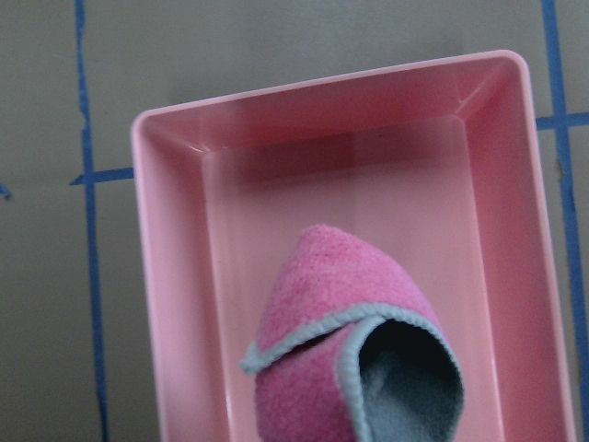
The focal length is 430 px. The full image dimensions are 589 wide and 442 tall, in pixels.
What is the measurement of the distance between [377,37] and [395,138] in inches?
3.48

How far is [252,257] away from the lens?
0.365m

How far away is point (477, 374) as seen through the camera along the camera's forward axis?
34.2cm

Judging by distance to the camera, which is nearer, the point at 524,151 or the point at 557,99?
the point at 524,151

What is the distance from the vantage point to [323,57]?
0.366 m

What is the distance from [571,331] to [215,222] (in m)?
0.303

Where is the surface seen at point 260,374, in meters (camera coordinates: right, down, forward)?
(-0.014, 0.062, 0.171)

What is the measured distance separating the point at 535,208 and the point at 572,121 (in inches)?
5.53

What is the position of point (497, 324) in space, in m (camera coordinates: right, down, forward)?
(0.158, 0.082, 0.332)

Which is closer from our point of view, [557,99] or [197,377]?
[197,377]

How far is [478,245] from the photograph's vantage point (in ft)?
1.128

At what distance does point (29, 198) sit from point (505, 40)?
0.442 m

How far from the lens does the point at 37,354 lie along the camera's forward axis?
1.292 ft

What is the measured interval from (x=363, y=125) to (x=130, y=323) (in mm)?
268

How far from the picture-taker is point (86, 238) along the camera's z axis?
15.32 inches

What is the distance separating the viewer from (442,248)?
0.347m

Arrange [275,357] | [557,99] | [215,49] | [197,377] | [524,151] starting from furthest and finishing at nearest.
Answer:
[215,49] > [557,99] > [197,377] > [524,151] > [275,357]

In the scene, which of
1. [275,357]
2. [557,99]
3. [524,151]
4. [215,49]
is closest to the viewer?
[275,357]

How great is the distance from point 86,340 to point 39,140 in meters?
0.191

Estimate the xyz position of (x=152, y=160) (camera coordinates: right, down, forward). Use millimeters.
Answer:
(-98, -40, 291)

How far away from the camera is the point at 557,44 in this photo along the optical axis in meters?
0.342

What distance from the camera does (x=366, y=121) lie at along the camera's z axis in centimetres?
33.8
